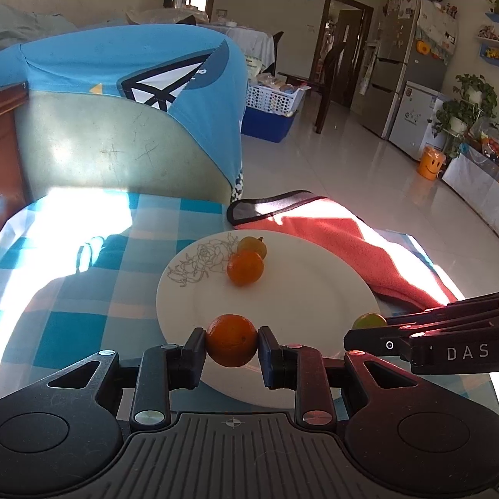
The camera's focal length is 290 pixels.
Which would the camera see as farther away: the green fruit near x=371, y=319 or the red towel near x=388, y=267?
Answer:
I think the red towel.
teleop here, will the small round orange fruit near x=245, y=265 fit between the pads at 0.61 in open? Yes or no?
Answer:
no
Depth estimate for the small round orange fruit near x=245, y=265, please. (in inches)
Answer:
Approximately 10 in.
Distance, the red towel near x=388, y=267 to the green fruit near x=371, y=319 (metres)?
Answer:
Around 0.13 m.
